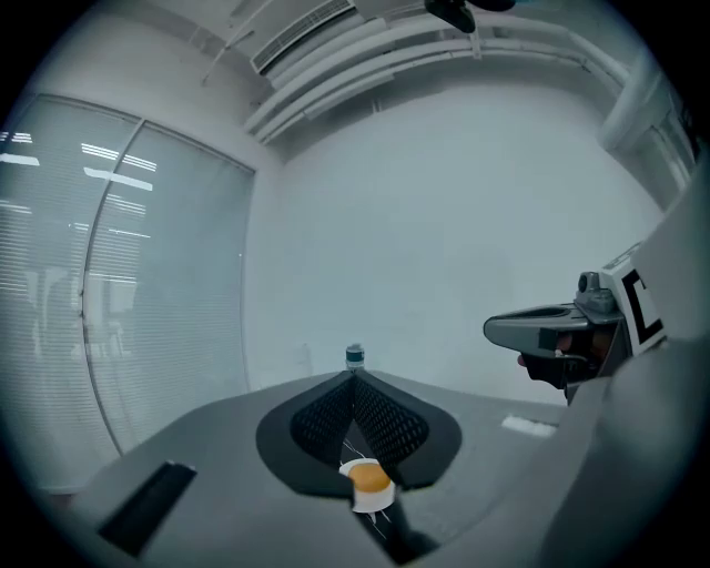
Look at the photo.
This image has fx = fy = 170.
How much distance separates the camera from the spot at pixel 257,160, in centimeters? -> 122.3 centimeters, roughly.
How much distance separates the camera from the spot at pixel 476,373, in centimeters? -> 63.0 centimeters, roughly.
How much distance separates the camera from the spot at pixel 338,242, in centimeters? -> 104.1 centimeters, roughly.
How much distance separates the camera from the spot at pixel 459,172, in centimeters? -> 71.9 centimeters, roughly.
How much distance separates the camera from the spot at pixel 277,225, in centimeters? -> 136.1 centimeters, roughly.
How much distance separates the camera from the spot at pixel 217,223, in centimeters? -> 99.6 centimeters, roughly.
